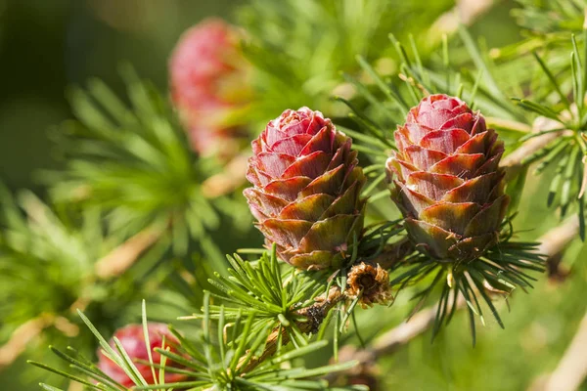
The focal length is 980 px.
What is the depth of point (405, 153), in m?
0.17
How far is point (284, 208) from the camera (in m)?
0.17
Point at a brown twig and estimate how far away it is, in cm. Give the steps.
Pixel: (303, 326)
Edges: (242, 371), (341, 292)
Size in pixels = sqrt((341 - 242)**2 + (371 - 292)**2) = 127 px
True size ~ 2.2 cm
Distance from the camera = focal length * true size / size in pixels = 980 * 2.2 / 127 = 17.0 cm
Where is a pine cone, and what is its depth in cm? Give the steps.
Pixel: (448, 179)
Edges: (436, 95), (462, 259)
Size in pixels = sqrt((462 - 436)**2 + (259 - 95)**2) = 166 px
True size ~ 2.9 cm
Distance from the camera = focal length * true size / size in pixels = 980 * 2.9 / 166 = 17.1 cm
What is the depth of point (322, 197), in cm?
17.1
